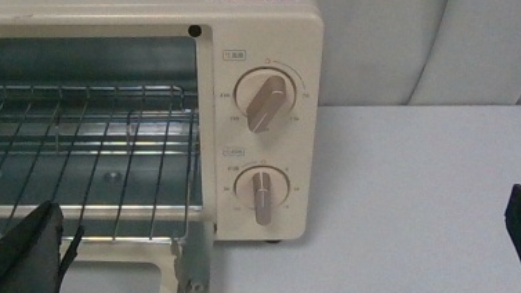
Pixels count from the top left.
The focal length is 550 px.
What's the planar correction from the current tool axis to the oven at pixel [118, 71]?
left by 10.2 centimeters and down by 17.5 centimeters
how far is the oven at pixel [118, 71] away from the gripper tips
approximately 41.7 centimeters
